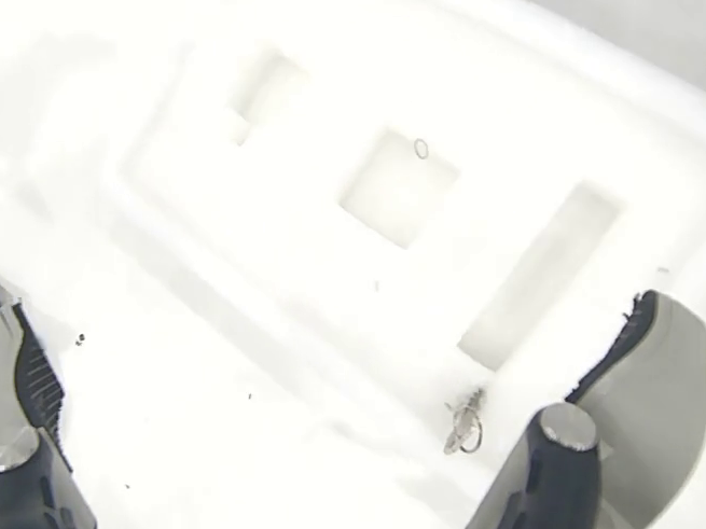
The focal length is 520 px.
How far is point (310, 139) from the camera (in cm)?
28.0
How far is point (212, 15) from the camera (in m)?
0.30
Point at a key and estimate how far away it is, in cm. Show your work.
Position in the image: (467, 422)
Opposite edges: (461, 451), (481, 386)
Apparent size = sqrt((481 - 461)**2 + (451 - 386)**2) = 68 px
Physical size ~ 3.3 cm
Depth = focal length * physical size / apparent size = 520 * 3.3 / 68 = 25.2 cm
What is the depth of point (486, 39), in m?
0.25
